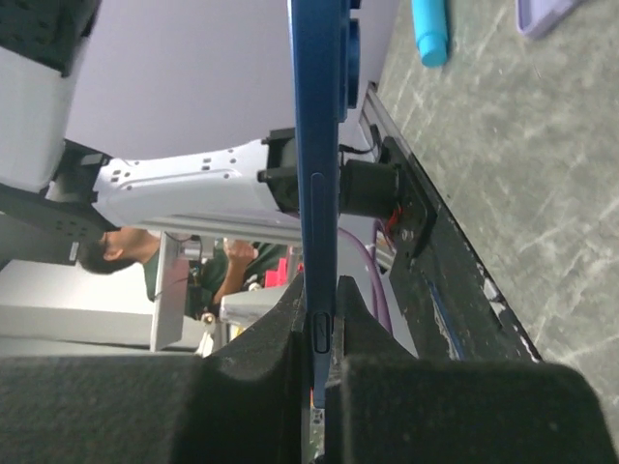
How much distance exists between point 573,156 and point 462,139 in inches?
5.46

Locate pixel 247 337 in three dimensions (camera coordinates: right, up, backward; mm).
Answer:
(-13, -22, -89)

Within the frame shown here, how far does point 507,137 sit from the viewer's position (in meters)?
0.282

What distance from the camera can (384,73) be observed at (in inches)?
24.69

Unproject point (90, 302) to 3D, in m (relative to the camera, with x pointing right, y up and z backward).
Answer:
(-1.585, -0.510, -3.179)

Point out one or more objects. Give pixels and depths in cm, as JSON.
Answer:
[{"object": "phone", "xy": [316, 116], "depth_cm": 7.4}]

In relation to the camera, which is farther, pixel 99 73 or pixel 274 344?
pixel 99 73

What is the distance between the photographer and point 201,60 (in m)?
0.656

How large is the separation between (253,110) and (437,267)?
46.0 centimetres

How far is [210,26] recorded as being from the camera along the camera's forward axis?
63.0cm

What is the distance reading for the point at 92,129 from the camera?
0.710 meters

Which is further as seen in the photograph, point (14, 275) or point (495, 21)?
point (14, 275)

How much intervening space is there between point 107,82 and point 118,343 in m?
3.031

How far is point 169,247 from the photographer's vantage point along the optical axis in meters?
0.957

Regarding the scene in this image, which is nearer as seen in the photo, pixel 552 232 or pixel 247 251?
pixel 552 232

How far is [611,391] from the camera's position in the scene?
176mm

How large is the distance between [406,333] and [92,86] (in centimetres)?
60.1

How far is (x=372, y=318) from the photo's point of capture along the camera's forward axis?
99 millimetres
